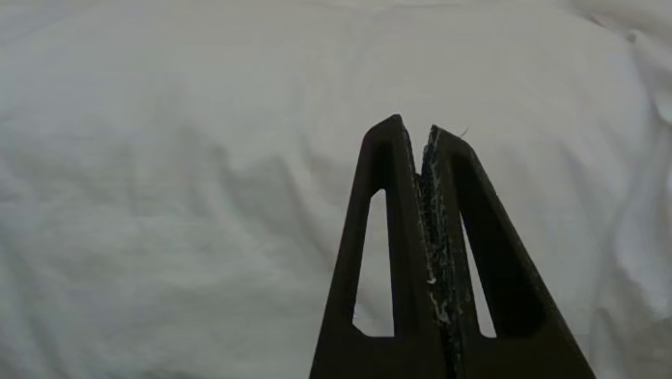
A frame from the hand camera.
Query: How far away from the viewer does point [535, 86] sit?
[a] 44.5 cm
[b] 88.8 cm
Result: [a] 44.5 cm
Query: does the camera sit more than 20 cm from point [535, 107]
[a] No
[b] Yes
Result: [b] Yes
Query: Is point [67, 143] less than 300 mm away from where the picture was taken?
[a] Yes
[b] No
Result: [b] No
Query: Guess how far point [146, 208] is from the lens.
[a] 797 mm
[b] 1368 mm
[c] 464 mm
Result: [c] 464 mm
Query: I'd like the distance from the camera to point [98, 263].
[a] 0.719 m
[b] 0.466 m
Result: [b] 0.466 m
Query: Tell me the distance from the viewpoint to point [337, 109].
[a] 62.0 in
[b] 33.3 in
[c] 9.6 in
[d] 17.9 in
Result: [d] 17.9 in
